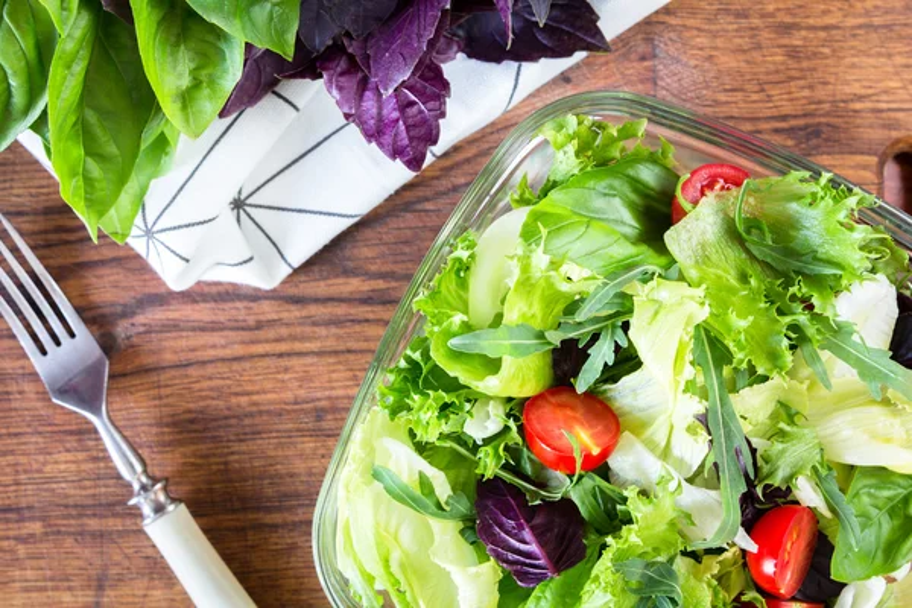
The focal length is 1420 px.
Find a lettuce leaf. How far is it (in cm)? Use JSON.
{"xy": [780, 263], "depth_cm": 42.2}
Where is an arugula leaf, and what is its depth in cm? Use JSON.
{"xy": [722, 435], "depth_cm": 41.7}
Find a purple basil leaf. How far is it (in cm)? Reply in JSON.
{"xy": [394, 110], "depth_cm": 48.0}
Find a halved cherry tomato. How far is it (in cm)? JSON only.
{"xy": [570, 421], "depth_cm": 43.2}
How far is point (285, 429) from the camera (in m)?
0.537
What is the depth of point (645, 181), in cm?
44.9
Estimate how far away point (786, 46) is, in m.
0.533
